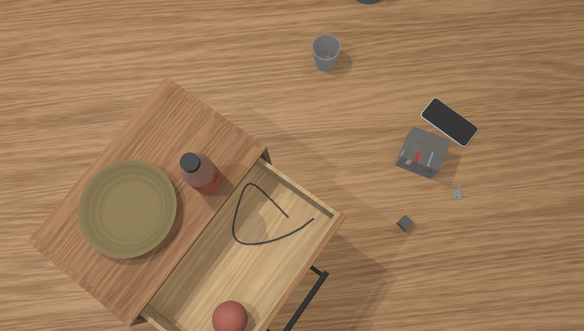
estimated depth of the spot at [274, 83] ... 1.23 m.
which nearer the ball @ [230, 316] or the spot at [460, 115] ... The ball @ [230, 316].
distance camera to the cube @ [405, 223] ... 1.11 m.
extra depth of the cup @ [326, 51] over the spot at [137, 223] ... 0.39 m.
